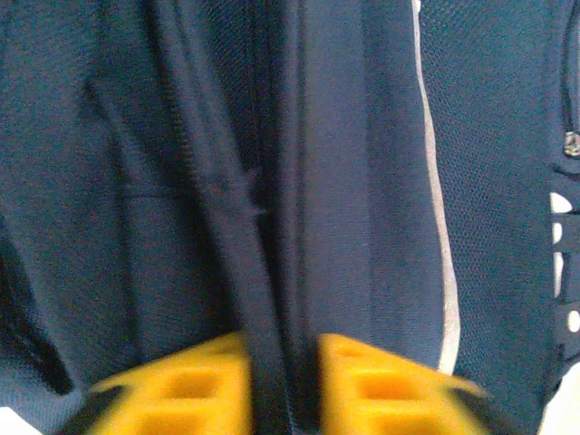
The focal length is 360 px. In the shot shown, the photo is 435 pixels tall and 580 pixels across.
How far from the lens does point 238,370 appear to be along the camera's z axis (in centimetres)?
7.1

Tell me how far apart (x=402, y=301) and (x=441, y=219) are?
3.4 cm

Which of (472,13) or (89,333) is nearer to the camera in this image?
(89,333)

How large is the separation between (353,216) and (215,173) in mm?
43

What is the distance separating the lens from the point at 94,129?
0.261 feet

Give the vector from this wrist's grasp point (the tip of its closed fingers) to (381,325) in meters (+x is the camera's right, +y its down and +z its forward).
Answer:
(0.031, -0.001, 0.020)

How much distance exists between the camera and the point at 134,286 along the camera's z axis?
0.082 m

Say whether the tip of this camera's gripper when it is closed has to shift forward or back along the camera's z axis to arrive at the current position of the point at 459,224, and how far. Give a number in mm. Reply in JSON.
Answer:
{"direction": "forward", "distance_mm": 40}

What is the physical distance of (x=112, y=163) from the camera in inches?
3.21

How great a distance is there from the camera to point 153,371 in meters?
0.070

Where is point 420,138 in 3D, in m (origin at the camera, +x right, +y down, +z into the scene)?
(0.046, -0.028, 0.119)

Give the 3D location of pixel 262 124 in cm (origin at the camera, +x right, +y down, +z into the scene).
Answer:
(-0.5, -2.4, 8.9)

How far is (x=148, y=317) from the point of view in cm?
8.3

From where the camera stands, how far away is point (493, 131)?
0.142m

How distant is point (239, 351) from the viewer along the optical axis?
0.079m

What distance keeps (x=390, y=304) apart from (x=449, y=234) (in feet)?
0.125

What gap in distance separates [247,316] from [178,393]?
0.067 feet

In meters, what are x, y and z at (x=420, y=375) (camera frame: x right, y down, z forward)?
(0.026, 0.030, 0.069)

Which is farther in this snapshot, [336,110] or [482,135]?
[482,135]

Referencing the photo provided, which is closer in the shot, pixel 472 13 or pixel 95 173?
pixel 95 173

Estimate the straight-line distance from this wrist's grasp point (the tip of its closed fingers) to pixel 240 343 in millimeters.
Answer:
17

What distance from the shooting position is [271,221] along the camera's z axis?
8.6cm

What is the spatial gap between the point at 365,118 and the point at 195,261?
0.209 ft

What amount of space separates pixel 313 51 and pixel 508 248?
0.120m

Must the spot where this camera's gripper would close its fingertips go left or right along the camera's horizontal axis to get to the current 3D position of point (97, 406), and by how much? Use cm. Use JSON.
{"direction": "left", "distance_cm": 3.2}
